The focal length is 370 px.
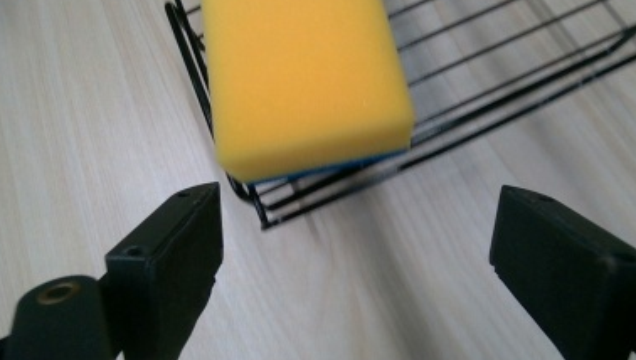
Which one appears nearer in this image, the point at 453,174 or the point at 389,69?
the point at 389,69

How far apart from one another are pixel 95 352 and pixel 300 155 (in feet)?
0.290

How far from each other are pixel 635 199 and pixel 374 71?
0.141m

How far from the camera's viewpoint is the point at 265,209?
19.0 centimetres

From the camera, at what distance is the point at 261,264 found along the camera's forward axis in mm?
183

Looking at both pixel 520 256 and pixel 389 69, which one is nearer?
pixel 520 256

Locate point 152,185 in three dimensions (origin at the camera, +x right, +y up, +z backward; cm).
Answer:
(-9.1, -0.3, -20.1)

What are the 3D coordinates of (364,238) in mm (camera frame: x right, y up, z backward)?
(23, -28, -180)

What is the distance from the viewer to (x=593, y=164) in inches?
6.84

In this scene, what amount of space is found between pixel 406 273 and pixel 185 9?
8.05 inches

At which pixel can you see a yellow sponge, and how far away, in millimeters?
(302,68), 132 millimeters

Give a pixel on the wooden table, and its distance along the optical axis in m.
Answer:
(66, 101), 0.223 m

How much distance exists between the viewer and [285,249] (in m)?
0.183

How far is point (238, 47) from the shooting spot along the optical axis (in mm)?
137

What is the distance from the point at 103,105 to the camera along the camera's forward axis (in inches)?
8.60

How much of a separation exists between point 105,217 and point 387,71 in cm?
16.9

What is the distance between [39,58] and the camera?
0.234 metres

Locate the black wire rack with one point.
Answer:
(503, 76)

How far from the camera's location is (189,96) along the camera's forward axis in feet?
0.697

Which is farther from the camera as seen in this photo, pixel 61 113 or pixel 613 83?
pixel 61 113
